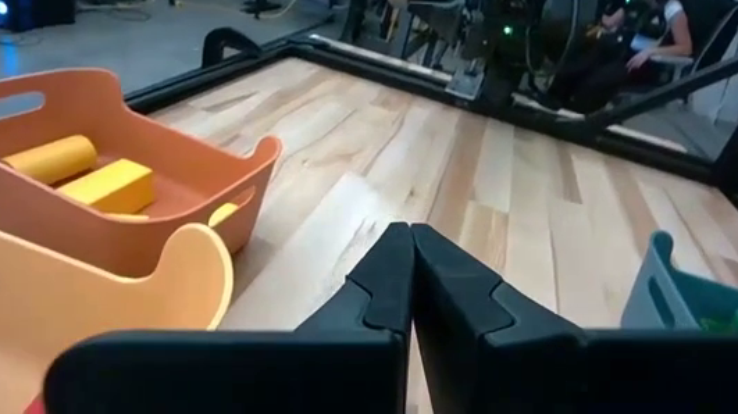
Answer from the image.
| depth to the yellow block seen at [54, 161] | 0.344 meters |
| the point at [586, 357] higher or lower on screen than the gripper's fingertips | lower |
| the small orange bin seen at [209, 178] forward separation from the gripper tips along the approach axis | 0.247 meters |
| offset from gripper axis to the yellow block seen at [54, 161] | 0.253 meters left, 0.057 meters down |
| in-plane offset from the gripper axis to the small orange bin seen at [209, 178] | 0.143 meters left, 0.078 meters down |
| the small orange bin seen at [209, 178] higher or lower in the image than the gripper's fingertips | higher |
